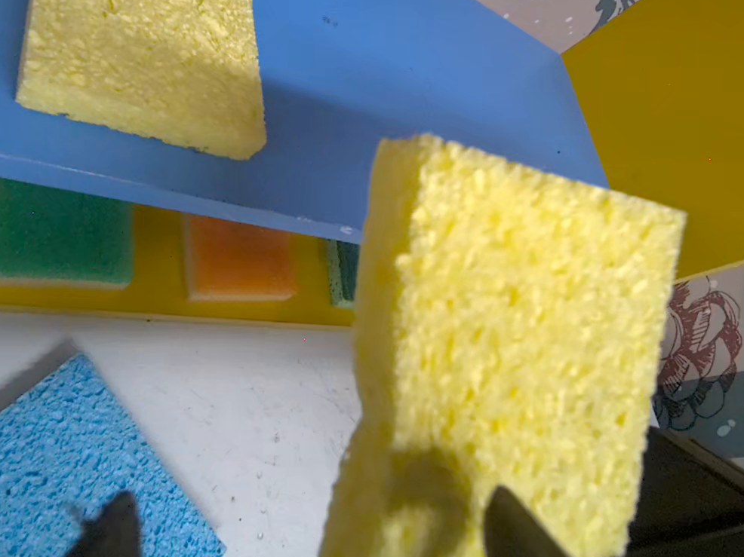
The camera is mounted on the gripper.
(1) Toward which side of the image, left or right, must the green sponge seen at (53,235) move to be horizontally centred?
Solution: Right.
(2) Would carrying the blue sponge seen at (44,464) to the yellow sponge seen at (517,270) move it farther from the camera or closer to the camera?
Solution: Closer.
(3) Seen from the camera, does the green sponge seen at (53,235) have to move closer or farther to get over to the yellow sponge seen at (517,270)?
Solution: Closer.
